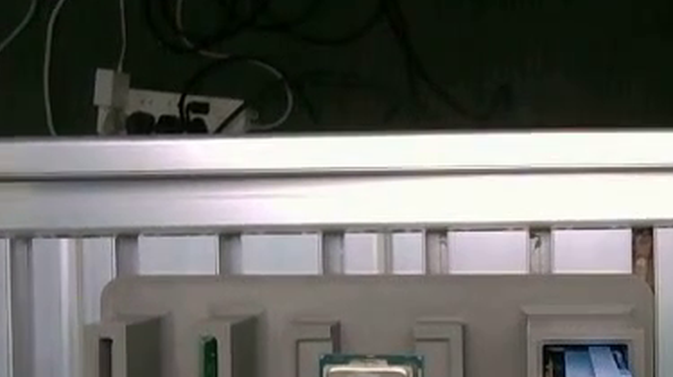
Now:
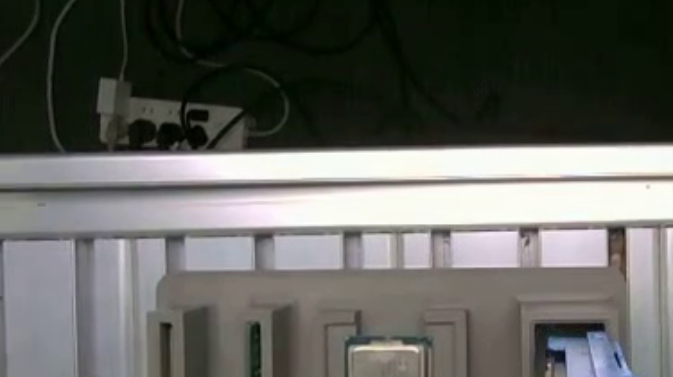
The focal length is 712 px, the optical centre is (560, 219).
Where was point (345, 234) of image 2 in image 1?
[325, 233]
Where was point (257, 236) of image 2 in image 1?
[223, 234]
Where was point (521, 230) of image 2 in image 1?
[530, 230]
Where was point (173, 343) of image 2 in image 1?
[114, 362]
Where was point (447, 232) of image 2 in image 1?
[444, 231]
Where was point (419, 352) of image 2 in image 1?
[406, 374]
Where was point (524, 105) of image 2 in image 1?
[537, 98]
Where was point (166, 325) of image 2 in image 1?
[106, 341]
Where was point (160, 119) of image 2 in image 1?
[159, 111]
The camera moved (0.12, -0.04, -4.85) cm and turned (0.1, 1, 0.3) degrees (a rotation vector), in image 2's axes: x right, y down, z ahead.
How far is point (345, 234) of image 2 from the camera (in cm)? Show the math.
Same point in image 1: (325, 233)
Lens distortion: small
Corrected for the turn = (325, 233) rotated by (-0.1, -1, -0.3) degrees = (311, 236)
Parallax in x = 311 - 345 = -34 px
Pixels from centre = 311 - 560 = -249 px
Depth = (focal length * move right - pixels from centre * move ahead) / parallax = (712 * 0.12 - (-249) * (-4.85)) / (-34) = (85.44 - 1207.65) / (-34) = -1122.21 / (-34) = 33.0 cm
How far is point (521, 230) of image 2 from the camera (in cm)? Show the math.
Same point in image 1: (530, 230)
Lens distortion: small
Corrected for the turn = (530, 230) rotated by (-0.1, -1, -0.3) degrees = (518, 231)
Parallax in x = 518 - 521 = -3 px, too small to triangulate
Depth: about 32.3 cm
